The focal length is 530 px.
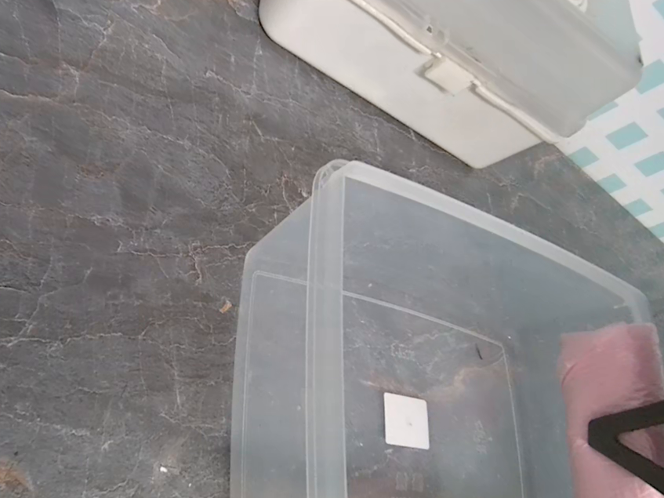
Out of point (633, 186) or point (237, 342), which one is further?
point (633, 186)

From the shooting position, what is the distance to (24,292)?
0.222 meters

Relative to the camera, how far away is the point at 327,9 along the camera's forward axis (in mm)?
360

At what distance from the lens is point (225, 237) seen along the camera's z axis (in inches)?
12.18

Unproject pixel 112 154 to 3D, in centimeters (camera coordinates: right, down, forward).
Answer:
(-12.1, -4.9, 27.5)

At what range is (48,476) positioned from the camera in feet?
0.677

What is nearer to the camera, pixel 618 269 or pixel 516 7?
pixel 516 7

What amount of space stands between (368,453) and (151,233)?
0.184m

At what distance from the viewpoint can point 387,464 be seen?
34.2cm

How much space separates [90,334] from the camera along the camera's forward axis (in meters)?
0.237

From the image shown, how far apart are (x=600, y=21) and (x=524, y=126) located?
0.078 meters

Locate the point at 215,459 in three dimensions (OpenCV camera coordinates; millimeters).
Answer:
(-61, 103, 263)

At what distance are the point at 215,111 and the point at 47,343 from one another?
0.575ft

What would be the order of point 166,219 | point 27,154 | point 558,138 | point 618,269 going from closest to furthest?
point 27,154
point 166,219
point 558,138
point 618,269

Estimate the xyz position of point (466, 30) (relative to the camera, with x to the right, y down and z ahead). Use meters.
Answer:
(0.082, -0.133, 0.381)

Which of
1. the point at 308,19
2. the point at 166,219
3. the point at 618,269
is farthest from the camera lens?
the point at 618,269

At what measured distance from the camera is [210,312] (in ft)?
0.942

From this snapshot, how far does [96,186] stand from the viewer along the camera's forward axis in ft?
0.861

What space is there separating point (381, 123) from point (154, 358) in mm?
272

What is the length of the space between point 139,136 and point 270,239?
0.310 feet

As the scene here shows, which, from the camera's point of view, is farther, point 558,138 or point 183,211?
point 558,138

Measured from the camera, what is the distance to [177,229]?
0.288m

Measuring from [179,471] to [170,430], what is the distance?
0.020 metres
